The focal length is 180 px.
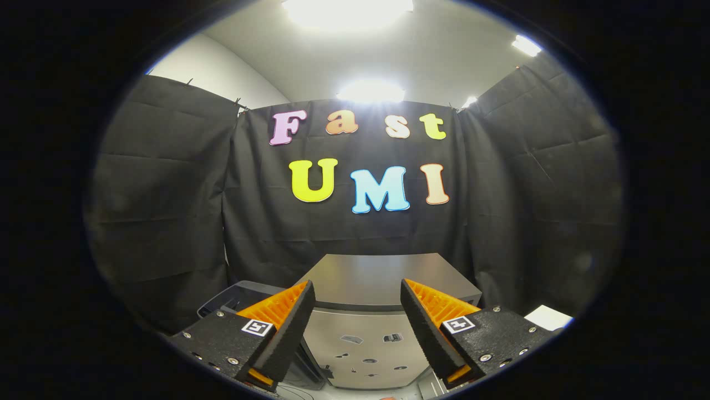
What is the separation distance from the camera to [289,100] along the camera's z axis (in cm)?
206.8

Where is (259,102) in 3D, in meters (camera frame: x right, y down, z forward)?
(-1.181, -1.412, 1.547)

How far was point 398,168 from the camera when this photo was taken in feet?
3.256

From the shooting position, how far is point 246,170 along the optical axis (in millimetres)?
893

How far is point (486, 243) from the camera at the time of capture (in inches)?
32.84

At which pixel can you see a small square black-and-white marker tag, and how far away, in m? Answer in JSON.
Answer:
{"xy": [257, 327], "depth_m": 0.061}

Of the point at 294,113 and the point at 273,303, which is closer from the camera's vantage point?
the point at 273,303

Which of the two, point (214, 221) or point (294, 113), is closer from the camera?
point (214, 221)

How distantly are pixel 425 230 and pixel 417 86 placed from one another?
198.2 cm

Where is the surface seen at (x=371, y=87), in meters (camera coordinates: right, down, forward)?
(0.145, -1.712, 1.797)

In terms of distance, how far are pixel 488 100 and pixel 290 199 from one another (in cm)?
151.0

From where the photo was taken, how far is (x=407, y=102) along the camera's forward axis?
42.05 inches

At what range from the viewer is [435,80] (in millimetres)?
1469

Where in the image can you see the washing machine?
(383, 283)

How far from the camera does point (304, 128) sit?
3.293 feet

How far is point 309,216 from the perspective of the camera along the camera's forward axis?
0.948 metres

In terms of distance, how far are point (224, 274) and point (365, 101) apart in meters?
1.523

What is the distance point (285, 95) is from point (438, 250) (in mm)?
2774

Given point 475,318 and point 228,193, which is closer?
point 475,318
